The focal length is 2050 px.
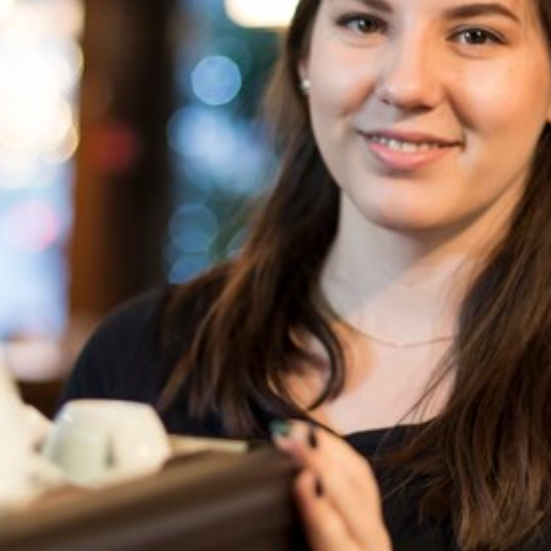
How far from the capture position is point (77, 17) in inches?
404

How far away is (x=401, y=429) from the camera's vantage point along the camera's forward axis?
1.48 m

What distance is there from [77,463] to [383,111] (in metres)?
0.65

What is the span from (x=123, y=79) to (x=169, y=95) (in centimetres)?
25

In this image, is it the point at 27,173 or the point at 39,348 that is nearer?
the point at 39,348

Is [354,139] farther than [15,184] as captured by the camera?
No

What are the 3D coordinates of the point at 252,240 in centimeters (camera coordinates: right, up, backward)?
(-2, 3, -171)

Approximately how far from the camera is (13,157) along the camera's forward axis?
35.2 feet

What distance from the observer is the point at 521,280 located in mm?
1532

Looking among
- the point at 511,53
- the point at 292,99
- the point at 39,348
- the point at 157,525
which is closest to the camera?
the point at 157,525

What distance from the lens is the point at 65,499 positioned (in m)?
0.69

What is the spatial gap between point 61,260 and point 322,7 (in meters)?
9.03

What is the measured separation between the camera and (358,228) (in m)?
1.59

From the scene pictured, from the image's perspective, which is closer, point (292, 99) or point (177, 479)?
point (177, 479)

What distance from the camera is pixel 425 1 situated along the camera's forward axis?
143 cm

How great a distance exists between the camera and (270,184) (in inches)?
69.4

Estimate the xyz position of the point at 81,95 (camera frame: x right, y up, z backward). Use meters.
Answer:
(-0.95, 0.88, -10.06)

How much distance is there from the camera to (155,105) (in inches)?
406

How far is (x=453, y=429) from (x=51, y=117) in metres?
9.36

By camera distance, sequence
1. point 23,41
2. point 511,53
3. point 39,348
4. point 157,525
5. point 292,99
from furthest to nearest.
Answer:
point 23,41
point 39,348
point 292,99
point 511,53
point 157,525

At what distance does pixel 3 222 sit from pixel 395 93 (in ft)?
31.2

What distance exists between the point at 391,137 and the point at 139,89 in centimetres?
895

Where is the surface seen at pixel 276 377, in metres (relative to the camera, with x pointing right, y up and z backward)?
(0.00, -0.08, -1.57)
